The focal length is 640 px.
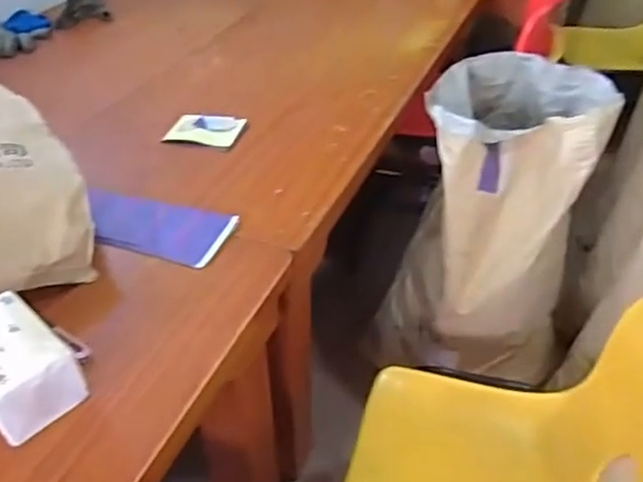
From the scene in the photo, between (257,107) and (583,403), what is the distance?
2.276 ft

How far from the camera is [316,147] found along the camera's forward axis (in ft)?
3.384

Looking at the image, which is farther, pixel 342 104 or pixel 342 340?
pixel 342 340

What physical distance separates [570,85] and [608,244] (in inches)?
13.63

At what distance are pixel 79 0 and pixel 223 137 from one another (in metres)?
0.669

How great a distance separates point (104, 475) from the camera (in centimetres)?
57.0

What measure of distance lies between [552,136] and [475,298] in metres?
0.301

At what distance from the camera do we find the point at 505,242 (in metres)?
1.092

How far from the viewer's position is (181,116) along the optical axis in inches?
43.13

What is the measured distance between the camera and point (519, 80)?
4.202 feet

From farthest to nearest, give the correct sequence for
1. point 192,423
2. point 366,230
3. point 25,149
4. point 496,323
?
point 366,230 > point 496,323 > point 25,149 > point 192,423

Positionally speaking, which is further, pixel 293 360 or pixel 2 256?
pixel 293 360

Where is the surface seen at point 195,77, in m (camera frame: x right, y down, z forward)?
(-0.246, -0.319, 1.242)

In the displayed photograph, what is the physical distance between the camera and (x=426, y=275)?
1.221m

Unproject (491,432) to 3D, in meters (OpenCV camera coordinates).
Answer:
(0.233, 0.263, 0.894)

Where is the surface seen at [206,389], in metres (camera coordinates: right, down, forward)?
(-0.123, 0.158, 0.678)

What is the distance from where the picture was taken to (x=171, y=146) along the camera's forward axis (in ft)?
3.352

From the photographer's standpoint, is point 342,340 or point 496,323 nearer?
point 496,323

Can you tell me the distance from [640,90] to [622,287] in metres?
0.747

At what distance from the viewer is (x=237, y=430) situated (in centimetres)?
88.1

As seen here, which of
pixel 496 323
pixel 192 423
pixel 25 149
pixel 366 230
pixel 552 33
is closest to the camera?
pixel 192 423

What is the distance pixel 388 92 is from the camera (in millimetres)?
1152

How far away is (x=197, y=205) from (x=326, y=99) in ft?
1.190
